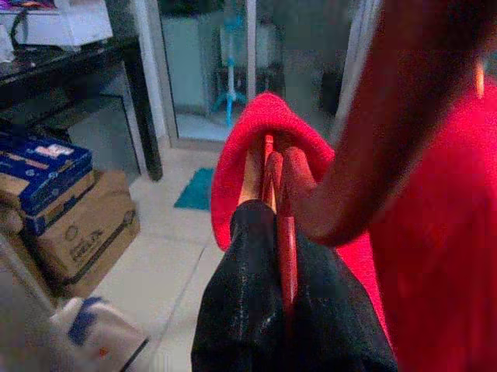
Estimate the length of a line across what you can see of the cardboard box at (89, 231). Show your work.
Physical size ≈ 33.5 cm
Edge pixels: (51, 273), (128, 190)
Size in pixels = √((128 − 51)² + (273 − 190)²) = 113 px
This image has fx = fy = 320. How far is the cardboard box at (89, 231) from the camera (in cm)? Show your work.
Depth = focal length × physical size / size in pixels = 320 × 33.5 / 113 = 94.9 cm
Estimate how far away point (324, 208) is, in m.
0.061
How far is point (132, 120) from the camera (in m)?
1.297
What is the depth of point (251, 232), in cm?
7.4
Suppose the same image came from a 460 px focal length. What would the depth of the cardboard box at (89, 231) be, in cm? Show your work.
Depth = focal length × physical size / size in pixels = 460 × 33.5 / 113 = 136.4 cm
